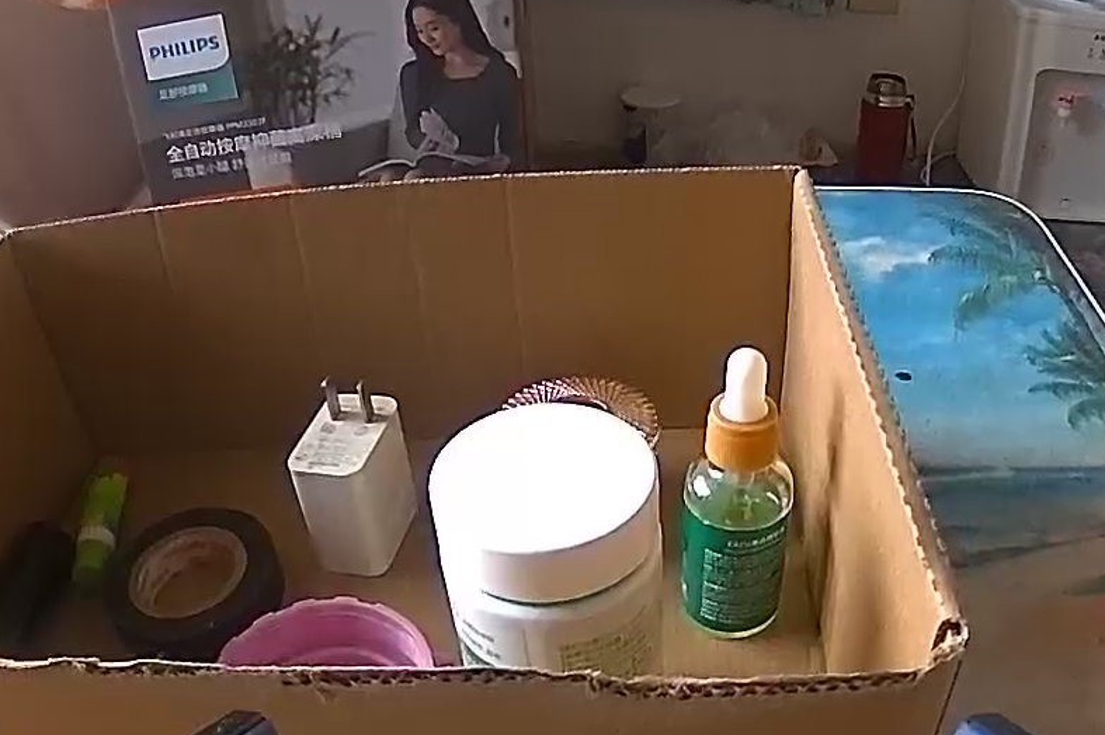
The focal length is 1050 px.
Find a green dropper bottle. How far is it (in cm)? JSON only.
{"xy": [740, 486], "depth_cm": 29.7}
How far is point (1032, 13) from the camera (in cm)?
133.0
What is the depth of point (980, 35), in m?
1.510
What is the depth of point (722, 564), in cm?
31.0
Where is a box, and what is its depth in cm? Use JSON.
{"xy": [171, 345], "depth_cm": 39.2}
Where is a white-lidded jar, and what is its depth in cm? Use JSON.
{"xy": [545, 498], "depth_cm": 22.8}
